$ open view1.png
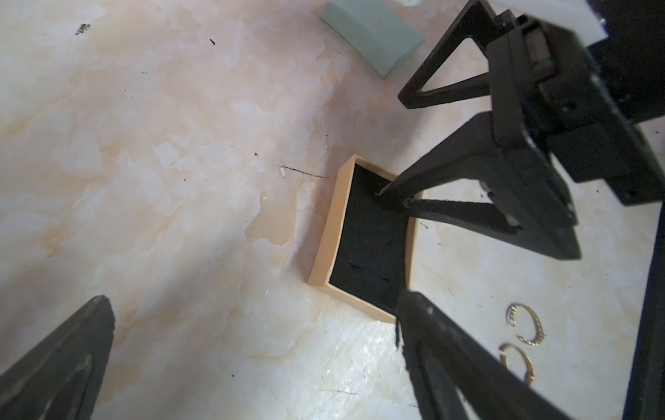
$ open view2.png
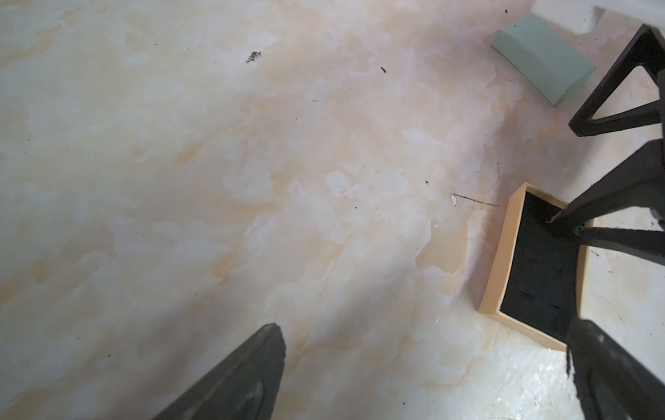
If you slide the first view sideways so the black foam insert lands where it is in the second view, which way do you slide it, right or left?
right
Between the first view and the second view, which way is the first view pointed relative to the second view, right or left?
right
